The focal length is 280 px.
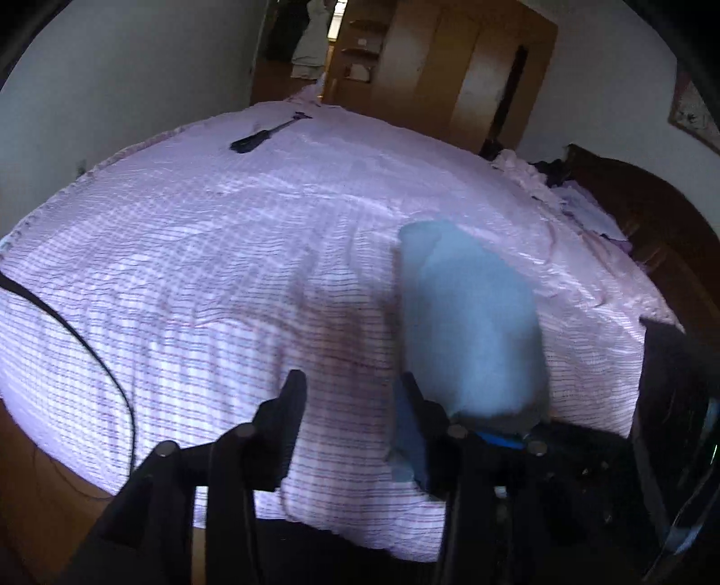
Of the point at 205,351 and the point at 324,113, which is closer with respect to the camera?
the point at 205,351

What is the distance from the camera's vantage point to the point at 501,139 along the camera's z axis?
78.36 inches

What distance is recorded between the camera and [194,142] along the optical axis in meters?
0.459

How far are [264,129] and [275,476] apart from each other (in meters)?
0.766

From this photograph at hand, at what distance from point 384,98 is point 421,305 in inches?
106.43

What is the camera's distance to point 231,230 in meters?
0.269

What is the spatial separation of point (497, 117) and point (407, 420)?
2938 millimetres

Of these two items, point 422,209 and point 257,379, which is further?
point 422,209

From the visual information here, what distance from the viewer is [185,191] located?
0.306 m

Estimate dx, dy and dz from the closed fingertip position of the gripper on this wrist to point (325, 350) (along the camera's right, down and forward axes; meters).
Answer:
(-0.018, -0.001, 0.076)

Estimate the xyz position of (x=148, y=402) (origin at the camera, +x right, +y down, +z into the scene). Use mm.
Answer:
(-150, 72, 157)

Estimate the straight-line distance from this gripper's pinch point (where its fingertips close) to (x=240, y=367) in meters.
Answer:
0.094

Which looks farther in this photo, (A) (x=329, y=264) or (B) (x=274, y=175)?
(B) (x=274, y=175)

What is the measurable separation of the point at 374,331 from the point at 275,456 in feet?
0.532

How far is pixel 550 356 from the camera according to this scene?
258 millimetres

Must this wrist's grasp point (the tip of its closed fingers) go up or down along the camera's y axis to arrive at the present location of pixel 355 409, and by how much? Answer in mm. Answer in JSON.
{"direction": "down", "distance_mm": 40}

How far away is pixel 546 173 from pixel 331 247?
196.3 cm

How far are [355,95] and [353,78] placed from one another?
0.201 m

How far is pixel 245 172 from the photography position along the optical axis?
1.226ft

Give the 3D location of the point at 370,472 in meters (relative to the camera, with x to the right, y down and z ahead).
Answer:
(0.016, 0.118, 0.172)

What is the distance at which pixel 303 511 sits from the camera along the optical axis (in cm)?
15.8

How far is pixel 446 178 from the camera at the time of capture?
62.1 cm

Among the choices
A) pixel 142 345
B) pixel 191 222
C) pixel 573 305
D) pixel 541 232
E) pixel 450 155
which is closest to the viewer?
pixel 142 345

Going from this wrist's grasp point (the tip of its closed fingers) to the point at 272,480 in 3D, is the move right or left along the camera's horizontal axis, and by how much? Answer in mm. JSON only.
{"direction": "left", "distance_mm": 22}

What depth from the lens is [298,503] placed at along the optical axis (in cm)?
15.8

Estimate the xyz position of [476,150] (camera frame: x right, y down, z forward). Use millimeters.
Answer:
(1238, -1512, 2149)

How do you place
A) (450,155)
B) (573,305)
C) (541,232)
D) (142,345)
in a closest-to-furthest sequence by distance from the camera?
(142,345), (573,305), (541,232), (450,155)
